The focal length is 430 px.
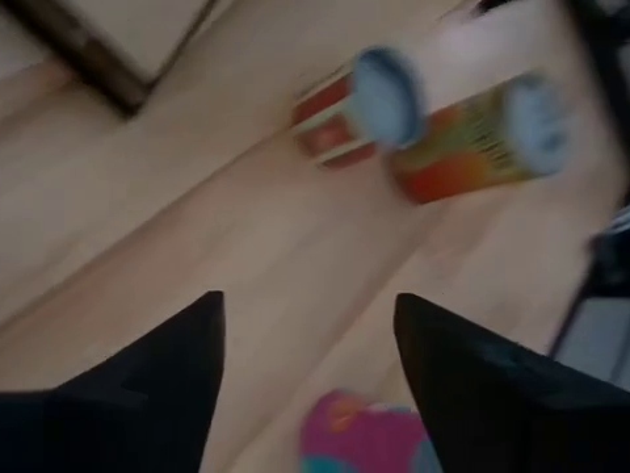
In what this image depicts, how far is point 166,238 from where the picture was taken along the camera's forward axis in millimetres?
225

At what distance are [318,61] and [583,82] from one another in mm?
447

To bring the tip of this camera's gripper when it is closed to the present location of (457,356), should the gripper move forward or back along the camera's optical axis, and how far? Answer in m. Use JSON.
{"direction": "back", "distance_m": 0.030}

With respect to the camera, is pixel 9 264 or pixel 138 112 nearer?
pixel 9 264

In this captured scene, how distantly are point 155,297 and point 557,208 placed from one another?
0.456 meters

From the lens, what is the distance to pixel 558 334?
18.48 inches

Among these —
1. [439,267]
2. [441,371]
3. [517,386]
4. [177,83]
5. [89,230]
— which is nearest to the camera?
[517,386]

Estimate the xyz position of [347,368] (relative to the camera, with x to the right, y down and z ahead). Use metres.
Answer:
(0.021, 0.090, 0.293)

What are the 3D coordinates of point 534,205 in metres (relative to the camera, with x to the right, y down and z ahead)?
(0.231, -0.032, 0.469)

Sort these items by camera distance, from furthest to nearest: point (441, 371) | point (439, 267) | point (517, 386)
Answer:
point (439, 267), point (441, 371), point (517, 386)

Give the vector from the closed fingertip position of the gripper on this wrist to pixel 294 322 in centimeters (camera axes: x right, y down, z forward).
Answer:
(-1.4, 3.5, 16.1)

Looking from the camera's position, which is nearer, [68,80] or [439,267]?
[68,80]

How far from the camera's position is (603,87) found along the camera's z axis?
605 mm

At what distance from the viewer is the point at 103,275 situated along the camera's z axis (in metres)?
0.203

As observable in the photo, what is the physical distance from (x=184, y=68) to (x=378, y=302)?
8.05 inches

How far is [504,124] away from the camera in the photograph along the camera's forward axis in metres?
0.262

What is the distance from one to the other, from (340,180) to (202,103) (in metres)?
0.110

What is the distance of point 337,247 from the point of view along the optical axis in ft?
0.979

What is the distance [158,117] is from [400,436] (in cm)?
21.3

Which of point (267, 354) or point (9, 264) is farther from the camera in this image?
point (267, 354)

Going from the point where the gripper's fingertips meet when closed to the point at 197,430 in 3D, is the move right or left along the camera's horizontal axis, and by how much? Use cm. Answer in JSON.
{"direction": "left", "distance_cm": 2.3}

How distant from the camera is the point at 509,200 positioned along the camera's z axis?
0.440 metres

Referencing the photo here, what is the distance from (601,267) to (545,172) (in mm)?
342

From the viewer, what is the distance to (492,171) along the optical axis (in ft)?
0.921

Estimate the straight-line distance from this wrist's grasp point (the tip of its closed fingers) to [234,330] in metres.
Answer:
0.147

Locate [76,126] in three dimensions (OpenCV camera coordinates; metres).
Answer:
(-0.119, -0.055, 0.203)

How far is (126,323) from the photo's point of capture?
20.8 cm
